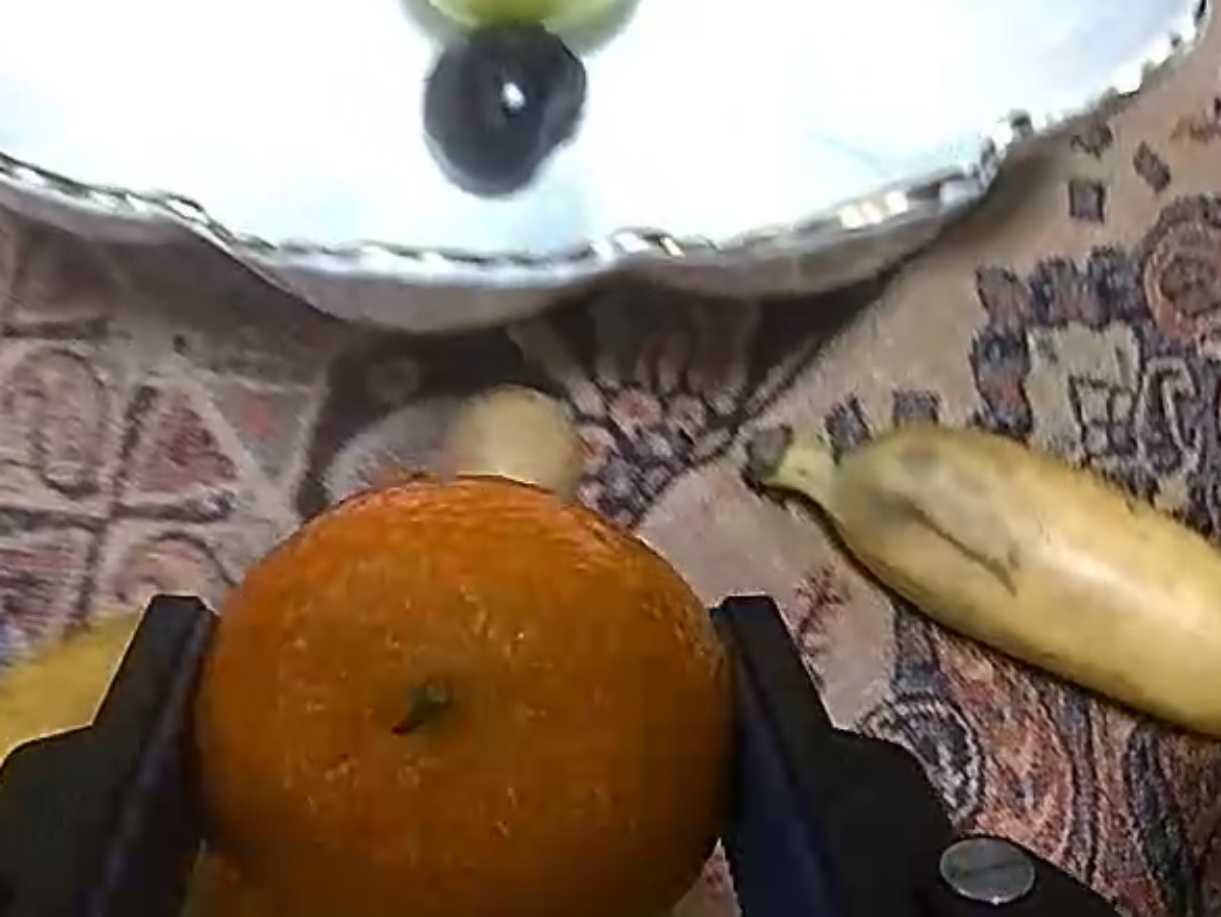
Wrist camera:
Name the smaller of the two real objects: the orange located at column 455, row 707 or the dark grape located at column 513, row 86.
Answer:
The dark grape
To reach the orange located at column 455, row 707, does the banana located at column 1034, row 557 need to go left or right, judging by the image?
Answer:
Left
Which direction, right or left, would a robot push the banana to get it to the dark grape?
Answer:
Left
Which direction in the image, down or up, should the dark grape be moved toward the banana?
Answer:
Down
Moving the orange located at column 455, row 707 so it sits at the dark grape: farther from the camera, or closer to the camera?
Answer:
Farther
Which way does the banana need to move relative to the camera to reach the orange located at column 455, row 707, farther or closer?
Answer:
Closer
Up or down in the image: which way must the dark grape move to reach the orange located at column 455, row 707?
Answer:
Down
